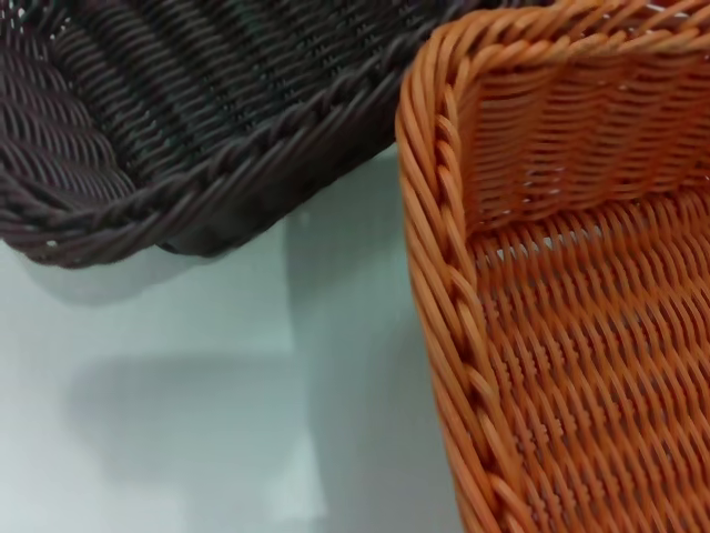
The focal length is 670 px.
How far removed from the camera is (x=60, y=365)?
342 millimetres

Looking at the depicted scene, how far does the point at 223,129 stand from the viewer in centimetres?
37.9

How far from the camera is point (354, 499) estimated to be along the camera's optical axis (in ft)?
1.025

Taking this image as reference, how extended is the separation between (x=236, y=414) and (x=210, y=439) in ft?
0.055

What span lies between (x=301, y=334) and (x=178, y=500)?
0.096 meters

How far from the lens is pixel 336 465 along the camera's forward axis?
31.9 centimetres

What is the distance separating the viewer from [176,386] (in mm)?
336

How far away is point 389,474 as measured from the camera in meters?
0.316

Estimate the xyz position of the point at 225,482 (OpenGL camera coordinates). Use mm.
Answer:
(-57, -100, -318)

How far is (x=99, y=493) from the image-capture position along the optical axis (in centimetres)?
32.1

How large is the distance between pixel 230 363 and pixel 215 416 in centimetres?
2.7

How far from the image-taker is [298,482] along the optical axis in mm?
317

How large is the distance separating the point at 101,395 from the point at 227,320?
0.071 m

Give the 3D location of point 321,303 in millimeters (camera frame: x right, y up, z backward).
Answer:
(-14, -18, -345)

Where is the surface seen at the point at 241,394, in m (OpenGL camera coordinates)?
(-0.052, -0.062, -0.333)

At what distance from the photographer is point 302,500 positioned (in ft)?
1.029

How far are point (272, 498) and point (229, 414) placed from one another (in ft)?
0.147

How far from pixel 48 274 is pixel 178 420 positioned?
0.107m
